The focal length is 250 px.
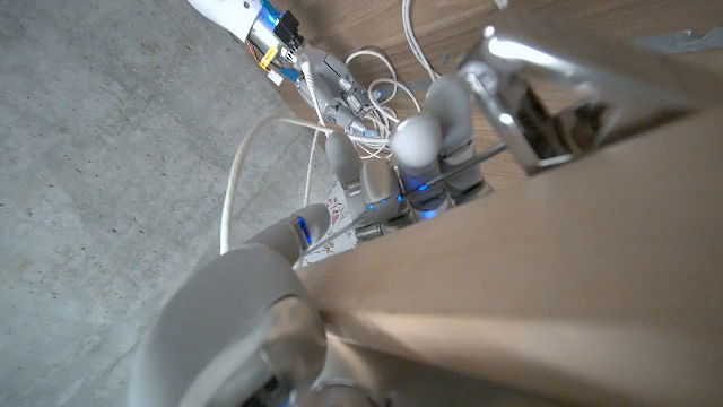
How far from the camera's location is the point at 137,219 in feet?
2.29

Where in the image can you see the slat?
(531, 260)

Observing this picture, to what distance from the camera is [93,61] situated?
0.59m

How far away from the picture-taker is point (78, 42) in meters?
0.57

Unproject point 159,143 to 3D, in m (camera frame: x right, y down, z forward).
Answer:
(-0.542, -0.171, 0.696)

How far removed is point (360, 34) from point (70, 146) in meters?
0.72

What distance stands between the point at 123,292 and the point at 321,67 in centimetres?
79.8

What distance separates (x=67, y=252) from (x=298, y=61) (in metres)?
0.74

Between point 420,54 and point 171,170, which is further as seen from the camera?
point 171,170

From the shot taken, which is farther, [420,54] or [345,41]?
[345,41]

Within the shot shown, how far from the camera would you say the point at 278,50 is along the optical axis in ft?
1.22

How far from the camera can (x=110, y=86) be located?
2.019 ft

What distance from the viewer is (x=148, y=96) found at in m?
0.66

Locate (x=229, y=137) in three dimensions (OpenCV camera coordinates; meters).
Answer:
(-0.398, -0.212, 0.797)

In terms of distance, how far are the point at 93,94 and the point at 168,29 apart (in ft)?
0.77

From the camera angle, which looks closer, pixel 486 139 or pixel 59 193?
pixel 486 139

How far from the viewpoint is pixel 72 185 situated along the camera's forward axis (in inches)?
24.04

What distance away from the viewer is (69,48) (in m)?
0.56
